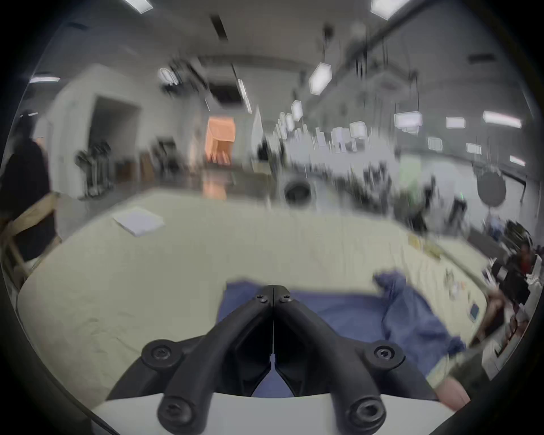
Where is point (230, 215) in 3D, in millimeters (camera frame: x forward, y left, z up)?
(764, 205, 12)

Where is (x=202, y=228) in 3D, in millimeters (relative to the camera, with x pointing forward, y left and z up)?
(588, 271, -43)

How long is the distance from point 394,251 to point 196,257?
2.819 ft

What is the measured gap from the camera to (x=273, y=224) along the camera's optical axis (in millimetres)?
749

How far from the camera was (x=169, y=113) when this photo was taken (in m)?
4.269

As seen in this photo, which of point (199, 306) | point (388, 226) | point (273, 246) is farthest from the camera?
point (388, 226)

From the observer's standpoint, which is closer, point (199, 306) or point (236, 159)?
point (199, 306)

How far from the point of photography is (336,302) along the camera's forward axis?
0.351 meters

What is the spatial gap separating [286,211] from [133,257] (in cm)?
80.5

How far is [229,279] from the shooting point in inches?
14.86

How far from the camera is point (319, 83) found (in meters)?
3.320

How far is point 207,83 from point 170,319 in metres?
6.507

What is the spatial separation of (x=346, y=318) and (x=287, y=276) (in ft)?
0.639

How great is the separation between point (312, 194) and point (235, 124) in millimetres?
5643

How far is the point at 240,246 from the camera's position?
0.530 metres

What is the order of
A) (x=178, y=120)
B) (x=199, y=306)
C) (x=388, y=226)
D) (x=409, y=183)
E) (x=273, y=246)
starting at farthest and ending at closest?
(x=178, y=120) > (x=409, y=183) > (x=388, y=226) > (x=273, y=246) > (x=199, y=306)

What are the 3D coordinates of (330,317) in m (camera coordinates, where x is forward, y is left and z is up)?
(0.306, -0.132, -0.228)

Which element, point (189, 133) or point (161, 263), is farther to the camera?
point (189, 133)

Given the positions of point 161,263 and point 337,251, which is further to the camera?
point 337,251

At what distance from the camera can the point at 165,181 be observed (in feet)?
12.640

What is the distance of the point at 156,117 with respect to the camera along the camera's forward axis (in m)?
3.780

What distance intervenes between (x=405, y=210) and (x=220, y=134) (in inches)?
300.84

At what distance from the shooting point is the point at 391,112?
501.9cm
